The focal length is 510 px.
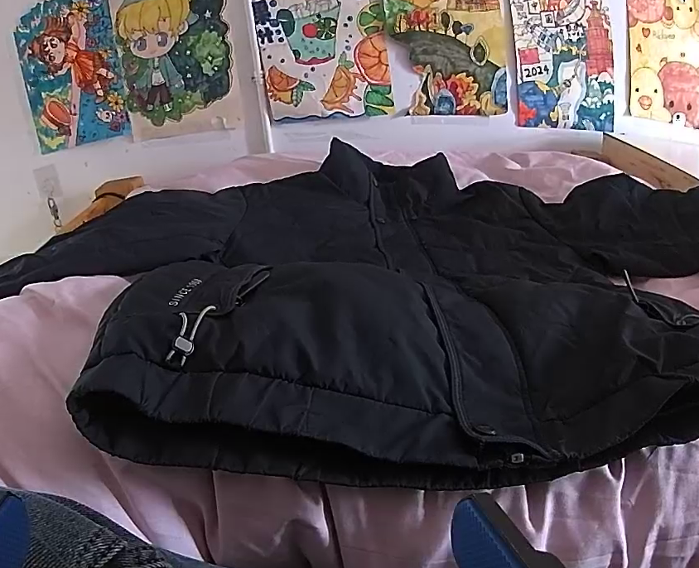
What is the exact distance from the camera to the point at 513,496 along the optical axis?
0.318 meters

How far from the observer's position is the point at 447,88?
3.362 feet

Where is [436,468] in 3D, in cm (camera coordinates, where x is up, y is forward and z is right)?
(-11.4, 30.4, 5.8)

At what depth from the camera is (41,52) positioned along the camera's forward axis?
0.930 m

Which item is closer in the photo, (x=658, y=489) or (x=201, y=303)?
(x=658, y=489)

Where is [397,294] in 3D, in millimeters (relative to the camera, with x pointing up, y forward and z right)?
(-8, 419, 40)

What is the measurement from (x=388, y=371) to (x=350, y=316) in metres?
0.057

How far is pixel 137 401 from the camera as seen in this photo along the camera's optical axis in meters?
0.286

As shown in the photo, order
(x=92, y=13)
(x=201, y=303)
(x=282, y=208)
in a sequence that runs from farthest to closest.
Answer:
(x=92, y=13) → (x=282, y=208) → (x=201, y=303)

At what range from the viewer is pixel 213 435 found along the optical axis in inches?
11.55

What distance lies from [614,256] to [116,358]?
0.611 meters

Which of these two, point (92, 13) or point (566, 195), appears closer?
point (566, 195)

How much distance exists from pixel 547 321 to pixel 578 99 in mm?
851

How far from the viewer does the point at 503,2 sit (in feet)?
3.102

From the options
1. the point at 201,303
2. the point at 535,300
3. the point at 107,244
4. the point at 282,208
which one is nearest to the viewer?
the point at 201,303

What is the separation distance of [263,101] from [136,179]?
0.329 metres

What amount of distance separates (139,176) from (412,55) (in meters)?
0.656

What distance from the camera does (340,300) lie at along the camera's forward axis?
392 mm

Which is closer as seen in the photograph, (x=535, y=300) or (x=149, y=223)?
(x=535, y=300)

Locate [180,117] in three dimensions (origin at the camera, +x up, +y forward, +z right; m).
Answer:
(0.370, 1.022, -0.350)

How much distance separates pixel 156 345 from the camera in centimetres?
33.3

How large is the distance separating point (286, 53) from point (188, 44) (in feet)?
0.684

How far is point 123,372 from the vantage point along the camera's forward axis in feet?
1.000
